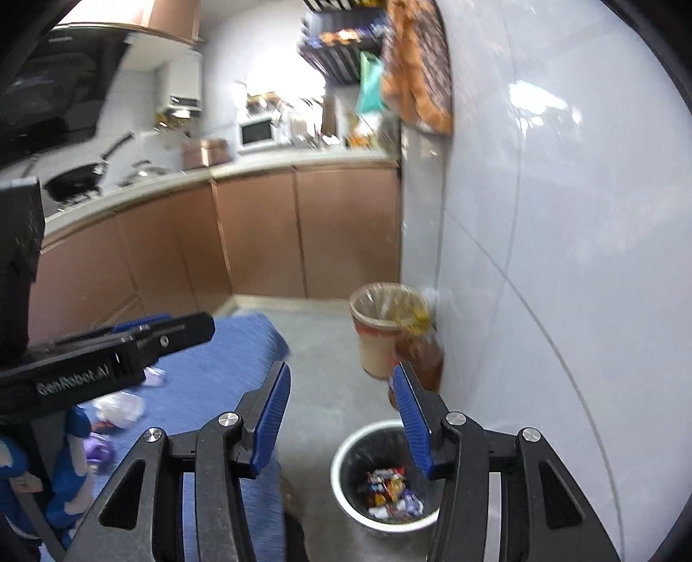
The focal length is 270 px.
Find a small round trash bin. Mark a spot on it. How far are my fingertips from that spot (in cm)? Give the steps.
Where the fingertips would meet: pixel (344, 374), depth ≈ 12.9 cm
Small round trash bin: pixel (383, 309), depth ≈ 103.3 cm
Ahead = object depth − fingertip depth = 103.3 − 12.9 = 90.4 cm
Right of the fingertips ≈ 16.1 cm
Down from the fingertips ≈ -0.3 cm
Straight-line distance = √(ahead² + right² + down²) = √(90.4² + 16.1² + (-0.3)²) = 91.8 cm
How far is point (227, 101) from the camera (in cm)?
136.6
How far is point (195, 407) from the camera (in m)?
0.324
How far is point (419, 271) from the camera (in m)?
0.994
